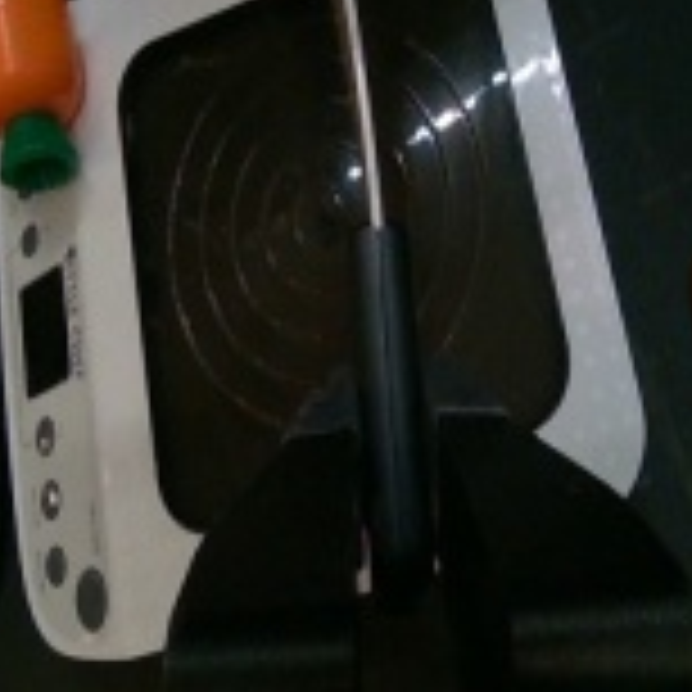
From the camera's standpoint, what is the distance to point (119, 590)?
0.184 meters

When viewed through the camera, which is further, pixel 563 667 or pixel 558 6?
pixel 558 6

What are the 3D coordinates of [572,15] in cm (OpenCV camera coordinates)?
(6.6, -7.2, 20.3)

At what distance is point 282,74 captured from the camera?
202 millimetres

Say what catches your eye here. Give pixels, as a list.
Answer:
- long utensil (359, 74)

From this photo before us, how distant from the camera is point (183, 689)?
7.3cm

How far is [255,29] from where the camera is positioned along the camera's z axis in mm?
203

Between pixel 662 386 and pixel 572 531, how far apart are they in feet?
0.384

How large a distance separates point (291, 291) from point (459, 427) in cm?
9.1

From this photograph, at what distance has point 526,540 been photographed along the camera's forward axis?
8.3 centimetres

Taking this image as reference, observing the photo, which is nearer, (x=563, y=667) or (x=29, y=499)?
(x=563, y=667)

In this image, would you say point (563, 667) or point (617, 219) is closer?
point (563, 667)

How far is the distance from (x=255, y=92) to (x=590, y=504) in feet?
0.477

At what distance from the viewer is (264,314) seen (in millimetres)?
194

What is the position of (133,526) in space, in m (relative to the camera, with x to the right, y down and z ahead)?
(-0.055, 0.035, 0.185)

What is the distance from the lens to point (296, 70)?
20.1 cm

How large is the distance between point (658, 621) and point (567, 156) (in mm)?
121

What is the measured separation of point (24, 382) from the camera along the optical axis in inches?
7.90
